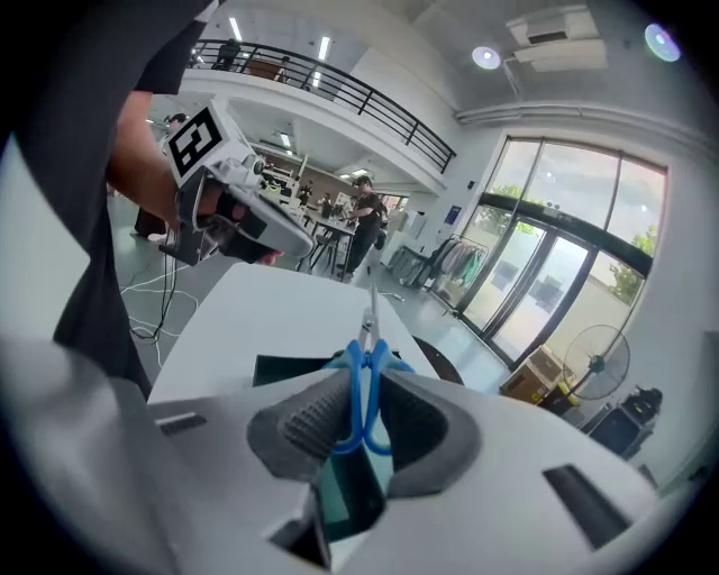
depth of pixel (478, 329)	3.14m.
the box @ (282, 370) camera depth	0.24m.
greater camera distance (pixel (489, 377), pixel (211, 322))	Pixel (489, 377).
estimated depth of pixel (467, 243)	3.47m.
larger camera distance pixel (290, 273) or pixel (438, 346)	Pixel (438, 346).
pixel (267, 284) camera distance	0.46m.
